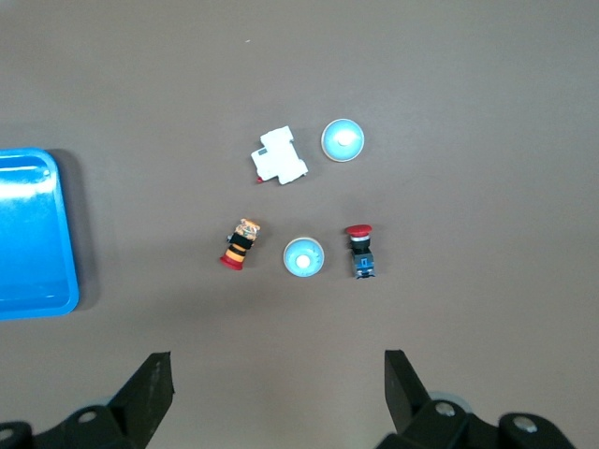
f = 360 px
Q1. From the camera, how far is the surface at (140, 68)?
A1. approximately 0.548 meters

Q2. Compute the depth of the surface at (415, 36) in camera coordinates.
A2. approximately 0.538 meters

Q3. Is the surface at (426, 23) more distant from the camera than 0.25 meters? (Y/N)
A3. Y

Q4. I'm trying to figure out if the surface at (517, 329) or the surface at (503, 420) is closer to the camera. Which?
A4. the surface at (503, 420)

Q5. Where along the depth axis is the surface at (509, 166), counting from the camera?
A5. approximately 0.562 meters

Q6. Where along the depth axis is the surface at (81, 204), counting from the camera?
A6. approximately 0.577 meters

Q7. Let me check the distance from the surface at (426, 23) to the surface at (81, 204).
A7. approximately 0.602 meters

